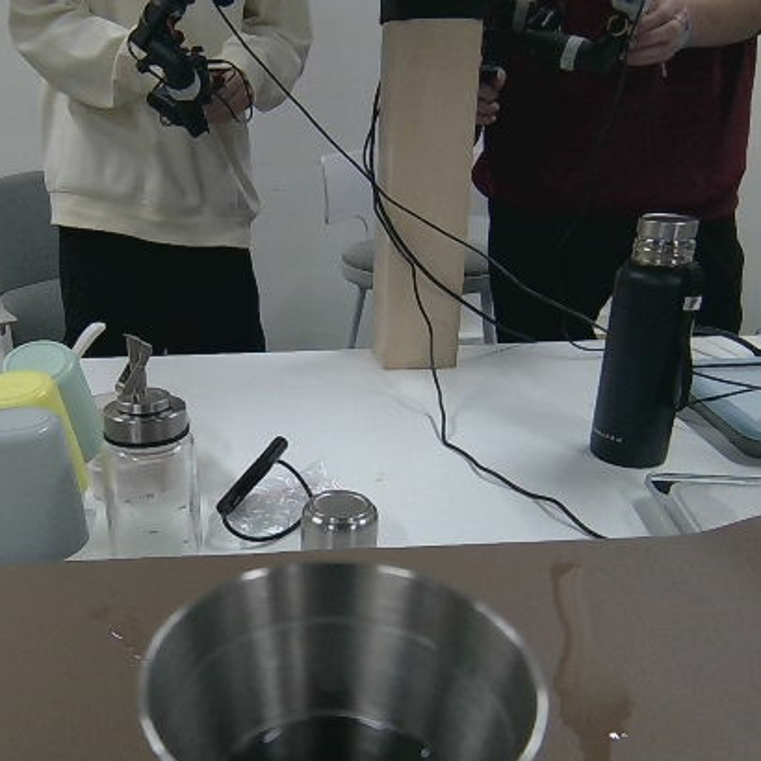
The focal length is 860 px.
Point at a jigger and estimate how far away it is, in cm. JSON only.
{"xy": [344, 713], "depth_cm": 23.3}
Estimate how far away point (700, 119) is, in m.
1.314
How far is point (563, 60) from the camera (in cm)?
107.3
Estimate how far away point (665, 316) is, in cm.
74.8
